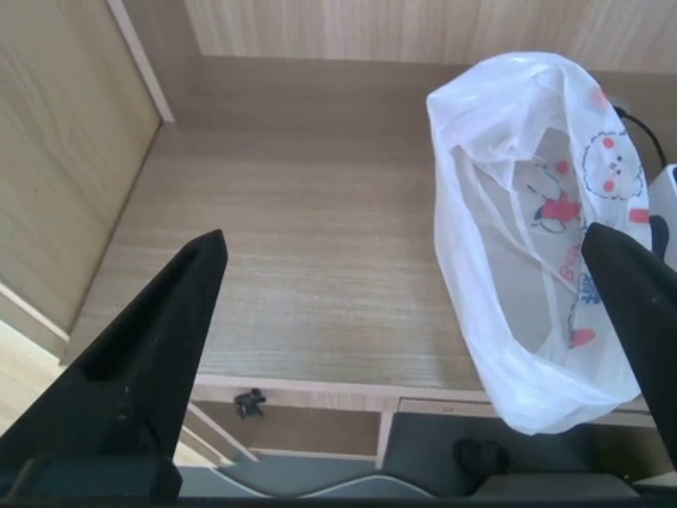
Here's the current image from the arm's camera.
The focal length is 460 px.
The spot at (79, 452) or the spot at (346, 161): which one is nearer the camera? the spot at (79, 452)
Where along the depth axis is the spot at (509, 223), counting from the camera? 19 inches
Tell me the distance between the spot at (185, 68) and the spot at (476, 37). 15 inches
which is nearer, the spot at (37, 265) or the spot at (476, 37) the spot at (37, 265)
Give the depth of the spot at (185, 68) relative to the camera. 24 inches
